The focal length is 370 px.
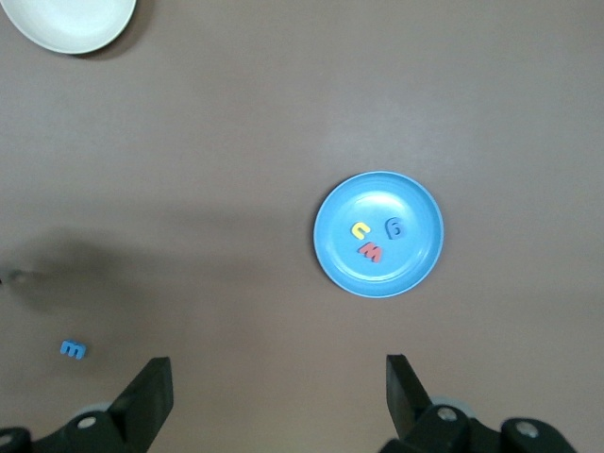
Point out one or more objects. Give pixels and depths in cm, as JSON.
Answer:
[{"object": "blue plate", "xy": [415, 265], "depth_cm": 57.7}, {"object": "loose blue letter", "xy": [72, 350], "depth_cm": 60.8}]

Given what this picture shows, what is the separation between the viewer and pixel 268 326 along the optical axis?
1.992 feet

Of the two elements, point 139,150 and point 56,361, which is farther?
point 56,361

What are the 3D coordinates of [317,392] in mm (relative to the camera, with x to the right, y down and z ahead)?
(23, 282, 625)

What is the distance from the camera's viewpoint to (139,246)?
589 millimetres

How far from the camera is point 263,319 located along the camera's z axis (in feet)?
1.986

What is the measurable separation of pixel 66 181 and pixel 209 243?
0.806 feet

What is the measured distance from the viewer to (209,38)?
0.540 metres

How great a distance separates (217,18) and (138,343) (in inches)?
20.99

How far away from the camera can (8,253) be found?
1.946 ft

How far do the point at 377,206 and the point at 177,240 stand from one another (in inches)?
12.66

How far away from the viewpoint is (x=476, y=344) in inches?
23.93

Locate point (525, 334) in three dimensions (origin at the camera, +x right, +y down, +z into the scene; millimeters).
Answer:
(369, 178, 604)

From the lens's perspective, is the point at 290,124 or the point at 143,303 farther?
the point at 143,303

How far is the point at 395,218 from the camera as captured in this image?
571 mm

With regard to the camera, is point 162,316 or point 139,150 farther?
point 162,316

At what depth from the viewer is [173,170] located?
57.0cm

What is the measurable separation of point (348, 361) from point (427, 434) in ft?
1.802
